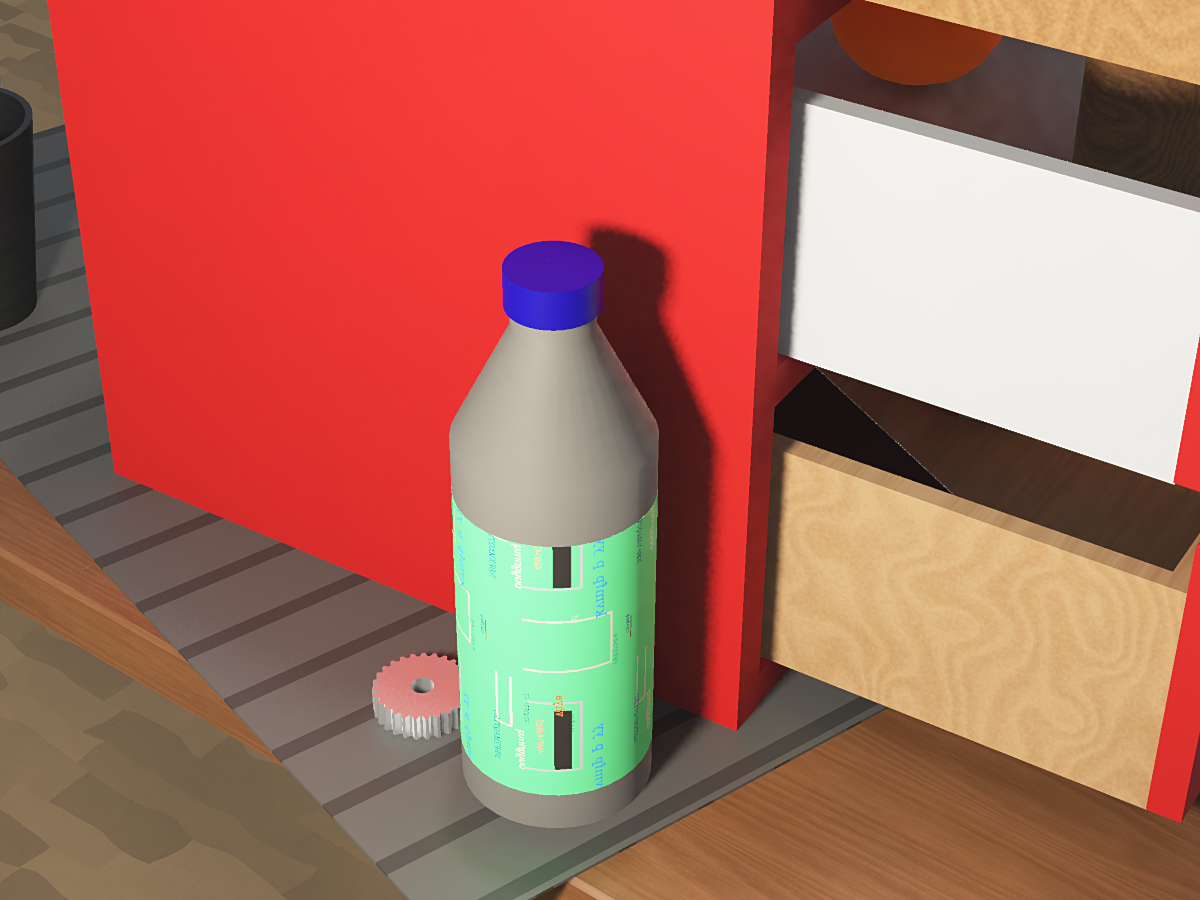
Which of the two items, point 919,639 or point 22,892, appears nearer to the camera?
point 919,639

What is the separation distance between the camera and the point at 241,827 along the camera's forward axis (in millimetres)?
2070

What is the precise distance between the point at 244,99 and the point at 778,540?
0.769 feet

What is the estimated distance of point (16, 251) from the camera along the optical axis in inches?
39.59

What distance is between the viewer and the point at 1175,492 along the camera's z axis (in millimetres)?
899

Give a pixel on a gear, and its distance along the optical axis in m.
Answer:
(418,696), 0.812 m

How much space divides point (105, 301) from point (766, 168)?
0.310m

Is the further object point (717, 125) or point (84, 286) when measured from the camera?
point (84, 286)

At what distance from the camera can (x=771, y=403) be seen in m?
0.746

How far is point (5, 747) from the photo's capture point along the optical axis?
7.067 ft

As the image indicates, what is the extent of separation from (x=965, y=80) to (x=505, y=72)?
0.251 m

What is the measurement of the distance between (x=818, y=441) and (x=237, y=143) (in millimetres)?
258

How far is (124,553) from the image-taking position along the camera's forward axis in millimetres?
893

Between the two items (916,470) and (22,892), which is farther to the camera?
(22,892)

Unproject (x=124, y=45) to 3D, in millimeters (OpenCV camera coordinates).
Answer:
(-165, -140, 808)

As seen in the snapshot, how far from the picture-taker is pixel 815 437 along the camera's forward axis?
913 mm

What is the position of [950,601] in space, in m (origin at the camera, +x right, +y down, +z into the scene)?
(0.114, 0.049, 0.762)

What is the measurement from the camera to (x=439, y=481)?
0.832m
